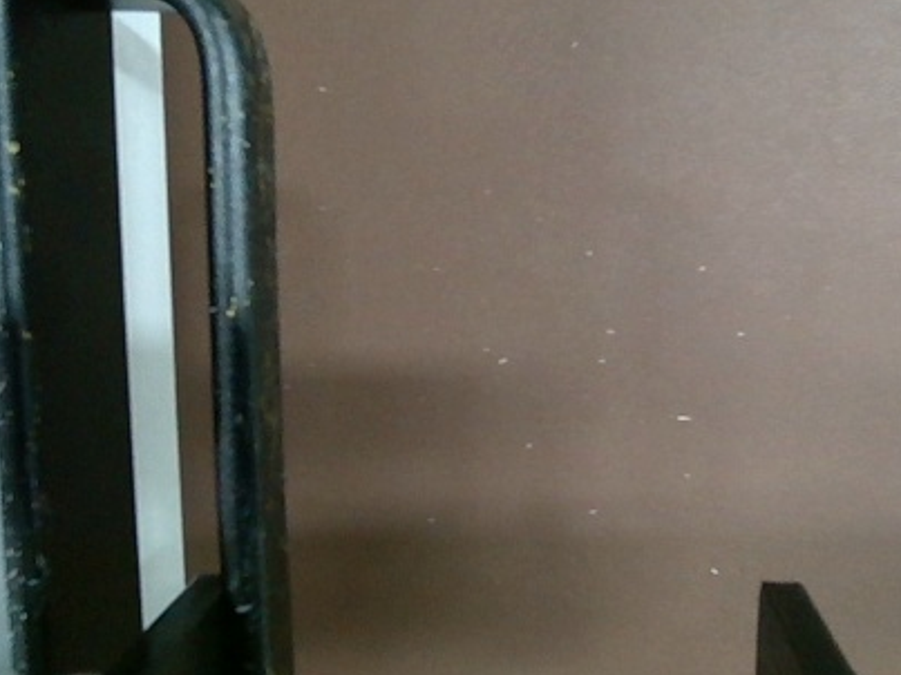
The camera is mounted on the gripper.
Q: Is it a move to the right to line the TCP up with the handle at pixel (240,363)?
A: No.
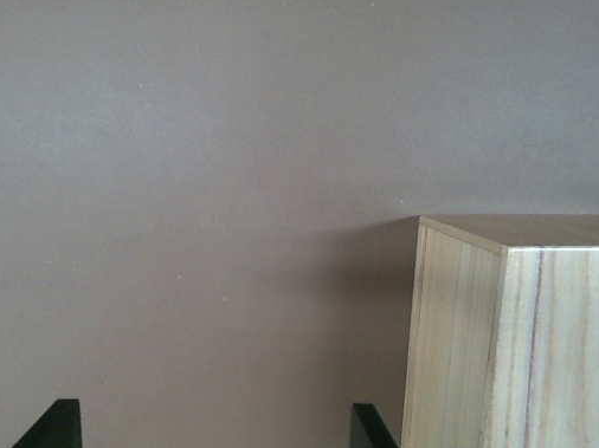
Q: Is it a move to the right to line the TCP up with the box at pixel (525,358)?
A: Yes.
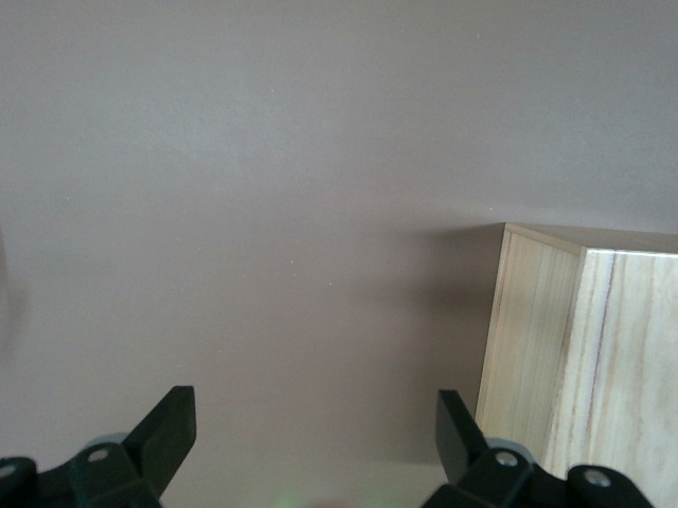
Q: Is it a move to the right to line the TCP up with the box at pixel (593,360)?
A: Yes.
